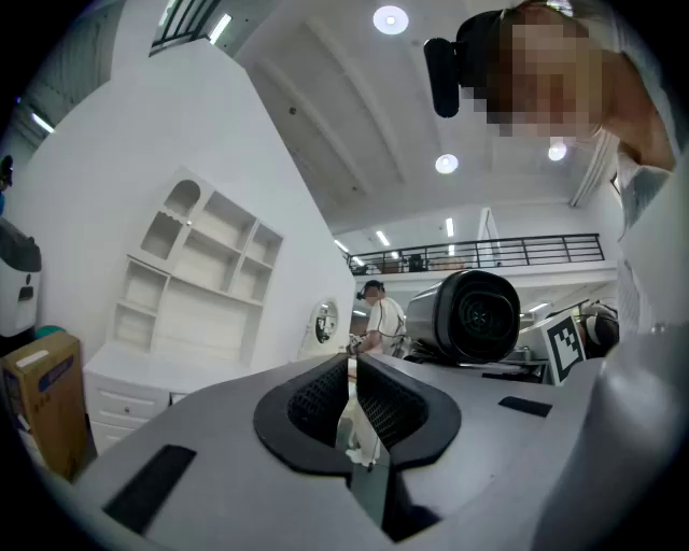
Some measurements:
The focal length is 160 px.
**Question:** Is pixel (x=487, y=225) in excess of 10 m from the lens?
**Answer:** No

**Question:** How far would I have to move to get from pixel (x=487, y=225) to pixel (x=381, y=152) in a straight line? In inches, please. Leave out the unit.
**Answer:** 164.4

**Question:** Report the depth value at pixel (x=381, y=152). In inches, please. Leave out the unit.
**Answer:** 152.3

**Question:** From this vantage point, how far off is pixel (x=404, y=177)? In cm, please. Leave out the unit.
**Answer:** 433.2

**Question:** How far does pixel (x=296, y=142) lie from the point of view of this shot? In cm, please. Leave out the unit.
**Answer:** 381.7

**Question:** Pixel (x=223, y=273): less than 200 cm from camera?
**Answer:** Yes

